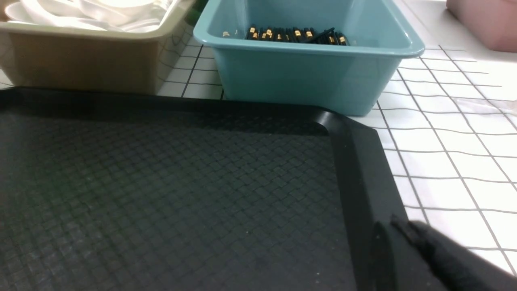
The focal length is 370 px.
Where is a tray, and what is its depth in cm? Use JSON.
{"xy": [359, 161], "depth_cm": 33.4}
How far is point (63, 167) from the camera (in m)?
0.341
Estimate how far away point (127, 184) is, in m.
0.328
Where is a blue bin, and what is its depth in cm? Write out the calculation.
Pixel: (299, 76)
Edges: (215, 58), (404, 58)
Span in pixels = 404 - 215 = 189 px
Real span ≈ 19.3 cm
Depth = focal length · real span / span in pixels = 370 · 19.3 / 189 = 37.8 cm
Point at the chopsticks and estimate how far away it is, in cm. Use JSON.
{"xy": [295, 34], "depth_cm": 62.5}
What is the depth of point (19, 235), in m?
0.277
